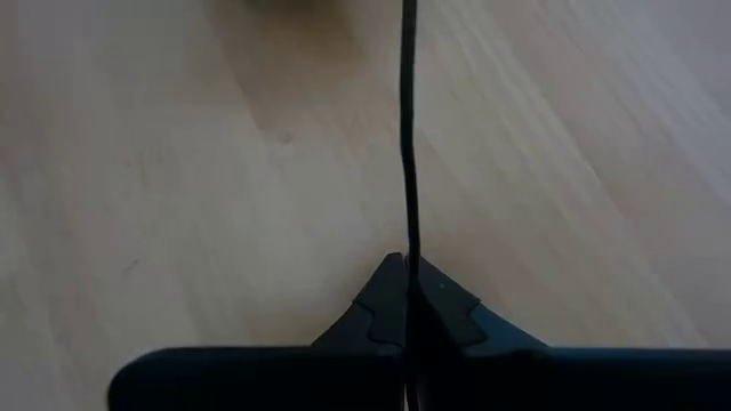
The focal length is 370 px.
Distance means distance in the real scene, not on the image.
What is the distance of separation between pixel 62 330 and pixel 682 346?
17.8 cm

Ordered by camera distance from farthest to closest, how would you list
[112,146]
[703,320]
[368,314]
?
[112,146]
[703,320]
[368,314]

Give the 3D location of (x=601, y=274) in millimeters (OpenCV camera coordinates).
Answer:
(65, 18, 102)

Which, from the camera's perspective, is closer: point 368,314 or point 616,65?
point 368,314

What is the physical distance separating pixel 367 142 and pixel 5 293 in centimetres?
12.5

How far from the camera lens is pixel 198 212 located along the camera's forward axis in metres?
0.115

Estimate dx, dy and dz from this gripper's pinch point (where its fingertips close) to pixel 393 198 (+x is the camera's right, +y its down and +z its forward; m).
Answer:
(-0.003, -0.021, 0.001)

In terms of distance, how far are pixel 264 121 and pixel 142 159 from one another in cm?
4.2

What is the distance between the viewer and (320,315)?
0.351 feet

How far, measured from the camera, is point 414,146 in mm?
112

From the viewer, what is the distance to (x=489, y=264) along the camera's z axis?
10.5 centimetres

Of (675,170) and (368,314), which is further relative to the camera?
(675,170)

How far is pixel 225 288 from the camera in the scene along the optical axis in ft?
0.363

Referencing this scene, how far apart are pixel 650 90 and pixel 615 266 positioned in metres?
0.053

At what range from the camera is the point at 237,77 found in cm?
12.1

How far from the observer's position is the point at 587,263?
102mm

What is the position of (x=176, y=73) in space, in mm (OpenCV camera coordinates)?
(-64, -45, 124)

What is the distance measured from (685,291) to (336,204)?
0.099m

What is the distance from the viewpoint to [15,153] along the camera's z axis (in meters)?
0.125

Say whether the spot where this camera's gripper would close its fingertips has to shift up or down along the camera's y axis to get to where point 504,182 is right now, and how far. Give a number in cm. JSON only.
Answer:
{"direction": "up", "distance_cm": 2.6}

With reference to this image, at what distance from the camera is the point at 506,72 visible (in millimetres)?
113

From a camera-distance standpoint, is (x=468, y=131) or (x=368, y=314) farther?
(x=468, y=131)

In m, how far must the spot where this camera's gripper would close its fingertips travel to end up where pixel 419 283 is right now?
0.025

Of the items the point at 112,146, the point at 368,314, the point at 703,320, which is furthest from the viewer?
the point at 112,146

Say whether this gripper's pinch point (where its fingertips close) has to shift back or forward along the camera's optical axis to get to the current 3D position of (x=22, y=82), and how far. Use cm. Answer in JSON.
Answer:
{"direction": "forward", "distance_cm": 1.9}

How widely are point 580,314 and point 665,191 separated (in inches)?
1.68

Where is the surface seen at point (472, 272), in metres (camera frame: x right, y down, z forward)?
(0.030, 0.018, 0.105)
